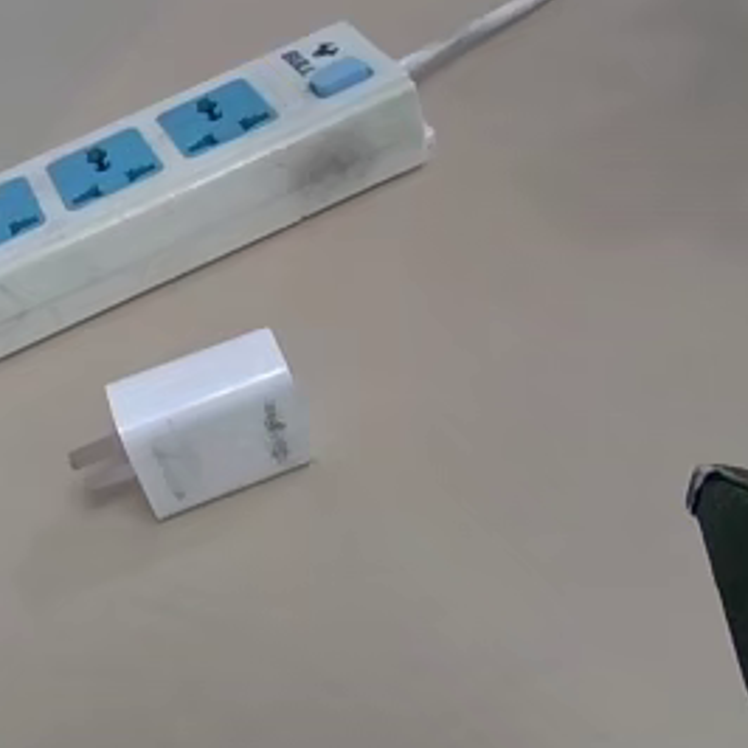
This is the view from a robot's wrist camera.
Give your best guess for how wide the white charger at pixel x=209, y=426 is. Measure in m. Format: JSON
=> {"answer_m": 0.040}
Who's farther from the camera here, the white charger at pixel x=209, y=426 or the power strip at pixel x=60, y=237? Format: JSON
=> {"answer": "power strip"}
